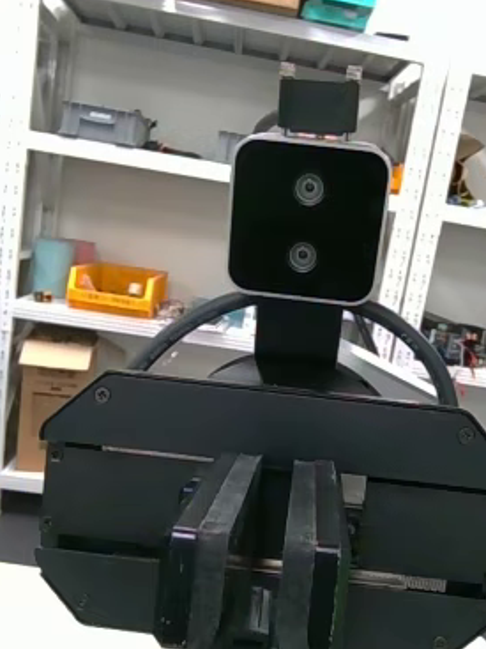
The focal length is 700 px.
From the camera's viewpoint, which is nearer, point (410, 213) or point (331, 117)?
point (331, 117)

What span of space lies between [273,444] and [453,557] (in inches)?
2.14

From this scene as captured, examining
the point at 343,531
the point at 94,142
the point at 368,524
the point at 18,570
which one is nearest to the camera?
the point at 343,531

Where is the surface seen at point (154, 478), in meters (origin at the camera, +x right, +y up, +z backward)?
(-0.023, -0.040, -0.178)

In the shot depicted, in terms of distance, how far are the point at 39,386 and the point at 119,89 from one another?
1.104 m

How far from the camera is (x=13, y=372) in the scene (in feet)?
8.211

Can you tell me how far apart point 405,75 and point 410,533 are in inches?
100.37

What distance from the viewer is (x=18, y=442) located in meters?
2.555

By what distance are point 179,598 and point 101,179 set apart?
273.2cm

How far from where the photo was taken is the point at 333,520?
0.393ft

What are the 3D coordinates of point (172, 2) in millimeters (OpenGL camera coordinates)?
(-205, 954, -2213)

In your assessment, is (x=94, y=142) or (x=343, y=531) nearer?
(x=343, y=531)

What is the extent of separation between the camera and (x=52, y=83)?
2.485 m

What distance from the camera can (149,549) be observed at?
0.176m

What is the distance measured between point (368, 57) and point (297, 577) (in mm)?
2479

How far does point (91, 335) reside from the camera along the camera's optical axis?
267.7 cm

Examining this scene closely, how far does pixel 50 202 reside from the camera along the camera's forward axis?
2.719 meters

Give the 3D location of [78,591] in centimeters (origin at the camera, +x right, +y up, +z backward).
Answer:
(-4.2, -6.9, -17.4)

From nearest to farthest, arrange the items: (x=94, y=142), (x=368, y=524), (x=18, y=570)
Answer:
(x=368, y=524), (x=18, y=570), (x=94, y=142)

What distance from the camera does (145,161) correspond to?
90.37 inches

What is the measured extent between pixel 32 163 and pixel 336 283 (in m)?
2.371

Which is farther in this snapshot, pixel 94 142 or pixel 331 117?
pixel 94 142

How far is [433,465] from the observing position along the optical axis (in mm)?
168
